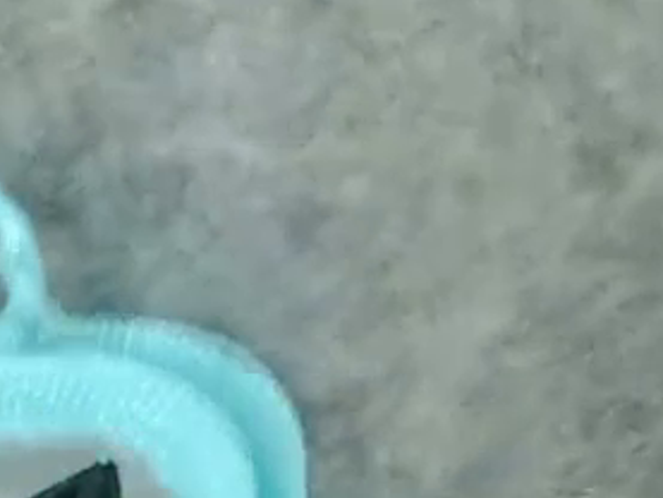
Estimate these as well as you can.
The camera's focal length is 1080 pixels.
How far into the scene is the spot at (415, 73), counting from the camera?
11.8 cm, roughly.

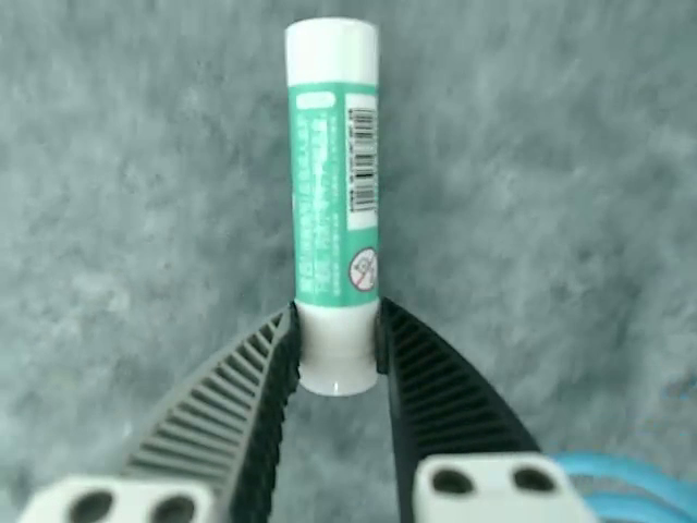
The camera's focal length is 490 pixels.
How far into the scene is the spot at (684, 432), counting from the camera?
12.9 cm, roughly.

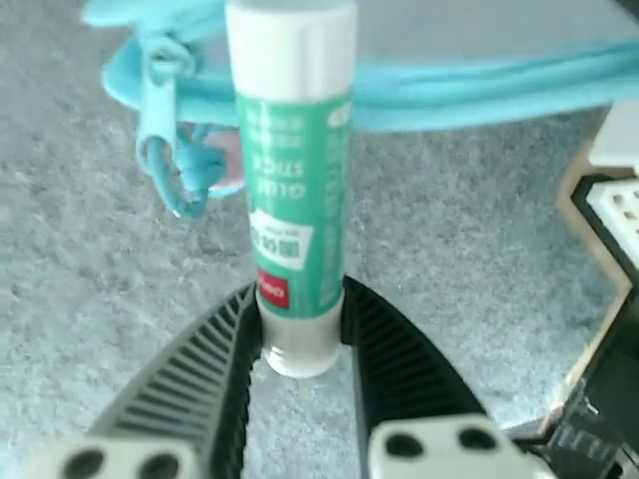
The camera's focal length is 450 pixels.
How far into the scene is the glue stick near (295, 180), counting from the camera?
8.4 cm, roughly.

